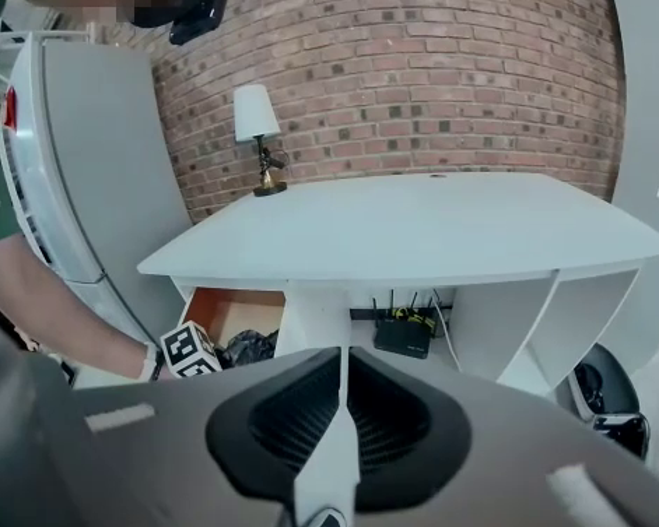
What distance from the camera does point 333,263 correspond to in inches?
11.97

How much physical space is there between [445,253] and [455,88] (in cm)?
68.8

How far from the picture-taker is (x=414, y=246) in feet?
1.004

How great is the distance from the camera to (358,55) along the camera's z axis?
51.7 centimetres

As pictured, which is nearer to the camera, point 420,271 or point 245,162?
point 420,271

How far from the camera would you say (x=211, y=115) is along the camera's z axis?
712 millimetres

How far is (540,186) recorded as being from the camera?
442mm

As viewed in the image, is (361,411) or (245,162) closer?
(361,411)

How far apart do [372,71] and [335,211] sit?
54.6 cm

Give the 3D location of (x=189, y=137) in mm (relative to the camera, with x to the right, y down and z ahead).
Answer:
(-652, -556, 779)

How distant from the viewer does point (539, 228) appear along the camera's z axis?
27.2 cm

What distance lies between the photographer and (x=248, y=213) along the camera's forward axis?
588 millimetres

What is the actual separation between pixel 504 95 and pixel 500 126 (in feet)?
0.390

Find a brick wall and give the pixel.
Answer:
[434,34]

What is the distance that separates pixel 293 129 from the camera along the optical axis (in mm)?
705

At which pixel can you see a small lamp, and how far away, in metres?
[258, 134], 0.599 metres

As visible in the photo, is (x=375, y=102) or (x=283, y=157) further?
(x=283, y=157)

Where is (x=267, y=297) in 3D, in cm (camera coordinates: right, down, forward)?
(-16.4, 9.0, 55.8)

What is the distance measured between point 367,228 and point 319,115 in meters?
0.559
